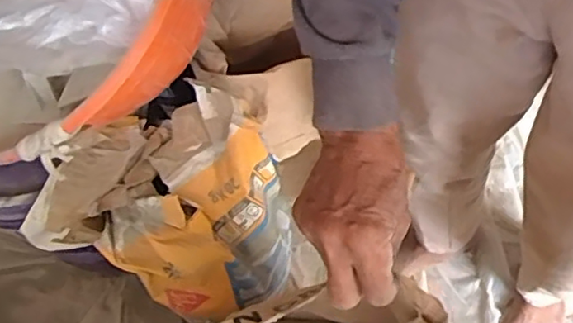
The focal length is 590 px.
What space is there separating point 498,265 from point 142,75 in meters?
0.68

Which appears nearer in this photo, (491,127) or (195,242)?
(491,127)

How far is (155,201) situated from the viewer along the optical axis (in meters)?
0.74

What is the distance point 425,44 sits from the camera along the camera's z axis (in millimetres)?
517

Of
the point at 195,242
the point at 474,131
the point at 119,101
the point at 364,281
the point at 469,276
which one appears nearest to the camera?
the point at 364,281

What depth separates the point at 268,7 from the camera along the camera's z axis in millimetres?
940

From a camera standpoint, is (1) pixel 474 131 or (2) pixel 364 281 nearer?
(2) pixel 364 281

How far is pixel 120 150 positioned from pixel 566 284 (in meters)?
0.54

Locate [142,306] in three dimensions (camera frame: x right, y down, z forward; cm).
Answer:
(-24.9, 25.0, 103.6)

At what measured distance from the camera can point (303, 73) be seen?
0.82m

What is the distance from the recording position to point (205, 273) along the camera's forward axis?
0.80m

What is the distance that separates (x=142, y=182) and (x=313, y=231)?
41.0cm

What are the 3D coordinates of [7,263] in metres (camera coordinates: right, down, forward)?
(-0.507, 0.185, 1.098)

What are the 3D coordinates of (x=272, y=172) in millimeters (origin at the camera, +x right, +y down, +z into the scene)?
(-19, 15, 809)

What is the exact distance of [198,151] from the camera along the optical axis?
78.8 centimetres

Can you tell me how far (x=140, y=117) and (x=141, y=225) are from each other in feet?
0.50

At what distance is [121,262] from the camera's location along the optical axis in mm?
705

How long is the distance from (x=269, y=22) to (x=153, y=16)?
33.4cm

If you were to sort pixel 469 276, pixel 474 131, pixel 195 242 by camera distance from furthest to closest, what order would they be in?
pixel 469 276, pixel 195 242, pixel 474 131

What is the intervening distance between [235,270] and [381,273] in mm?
437

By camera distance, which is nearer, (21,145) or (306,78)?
(21,145)

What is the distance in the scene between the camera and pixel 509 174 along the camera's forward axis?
3.621 ft

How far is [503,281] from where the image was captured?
3.247 feet
